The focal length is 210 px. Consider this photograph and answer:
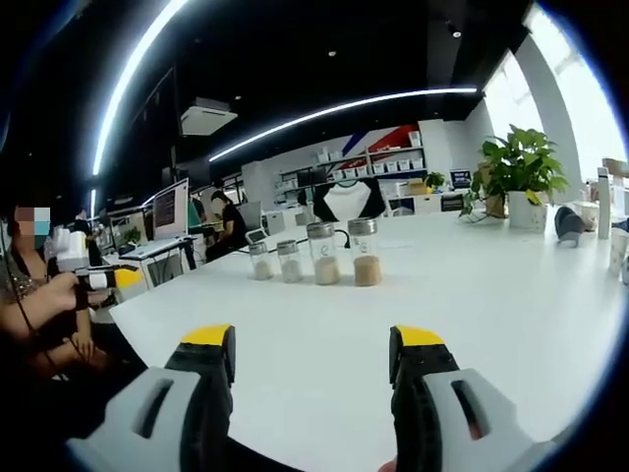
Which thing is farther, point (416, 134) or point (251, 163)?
point (251, 163)

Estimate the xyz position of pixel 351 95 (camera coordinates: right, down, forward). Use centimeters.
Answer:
(74.6, -263.6, 323.1)

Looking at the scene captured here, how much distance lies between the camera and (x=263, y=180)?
5567 mm

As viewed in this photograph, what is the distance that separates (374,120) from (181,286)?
5.472 metres

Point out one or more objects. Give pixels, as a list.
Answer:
- potted plant [520, 177]

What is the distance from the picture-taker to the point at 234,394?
6.17 inches

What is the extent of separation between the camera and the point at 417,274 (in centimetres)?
36.7

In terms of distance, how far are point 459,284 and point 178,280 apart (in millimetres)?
756

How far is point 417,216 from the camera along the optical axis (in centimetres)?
100.3

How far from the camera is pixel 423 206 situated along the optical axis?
2.488 meters

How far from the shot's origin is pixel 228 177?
18.566 ft

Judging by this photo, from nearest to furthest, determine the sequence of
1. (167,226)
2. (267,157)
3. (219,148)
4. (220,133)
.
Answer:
(167,226) < (220,133) < (219,148) < (267,157)

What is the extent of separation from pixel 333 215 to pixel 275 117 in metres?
3.448

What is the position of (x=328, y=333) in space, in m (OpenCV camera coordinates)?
(0.022, 0.132, 0.254)

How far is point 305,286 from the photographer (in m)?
0.422

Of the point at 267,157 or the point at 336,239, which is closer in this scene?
the point at 336,239

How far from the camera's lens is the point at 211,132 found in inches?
123.56

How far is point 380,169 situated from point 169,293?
4.997m
